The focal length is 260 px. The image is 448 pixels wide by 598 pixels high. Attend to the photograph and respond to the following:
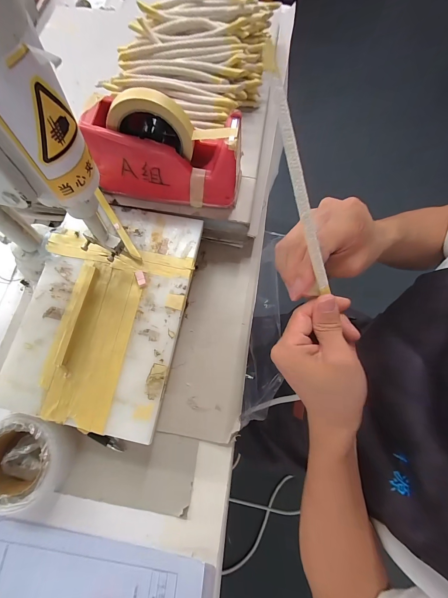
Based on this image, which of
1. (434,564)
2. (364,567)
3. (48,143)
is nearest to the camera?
(48,143)

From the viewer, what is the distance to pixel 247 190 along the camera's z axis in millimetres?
411

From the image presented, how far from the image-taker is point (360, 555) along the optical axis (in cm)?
24.8

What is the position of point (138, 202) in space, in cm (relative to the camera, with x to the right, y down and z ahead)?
(-13.1, -13.9, 37.7)

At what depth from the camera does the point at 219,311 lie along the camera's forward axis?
40.1 centimetres

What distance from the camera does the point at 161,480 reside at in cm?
31.3

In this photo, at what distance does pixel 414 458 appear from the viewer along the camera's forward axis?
24.2 cm

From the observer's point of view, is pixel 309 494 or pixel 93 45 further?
pixel 93 45

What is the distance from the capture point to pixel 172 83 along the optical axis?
39.8 centimetres

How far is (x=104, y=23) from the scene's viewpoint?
1.670 feet

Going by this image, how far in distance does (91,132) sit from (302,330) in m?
0.32

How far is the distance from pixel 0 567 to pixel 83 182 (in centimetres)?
44.4

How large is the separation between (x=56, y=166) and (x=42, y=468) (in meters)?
0.32

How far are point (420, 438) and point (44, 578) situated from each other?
0.43 m

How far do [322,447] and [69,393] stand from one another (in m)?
0.28

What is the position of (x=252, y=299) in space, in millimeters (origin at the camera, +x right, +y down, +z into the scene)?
(38, 2, 414)

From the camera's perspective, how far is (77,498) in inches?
11.54

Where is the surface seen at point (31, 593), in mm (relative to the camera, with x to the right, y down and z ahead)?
(-227, 345, 259)

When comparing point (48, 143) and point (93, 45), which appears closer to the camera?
point (48, 143)

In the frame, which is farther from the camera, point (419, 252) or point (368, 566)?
point (419, 252)

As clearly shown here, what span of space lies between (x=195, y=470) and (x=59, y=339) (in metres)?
0.24

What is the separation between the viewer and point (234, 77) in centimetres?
40.9

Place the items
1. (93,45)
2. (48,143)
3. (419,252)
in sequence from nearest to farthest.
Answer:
(48,143) → (419,252) → (93,45)
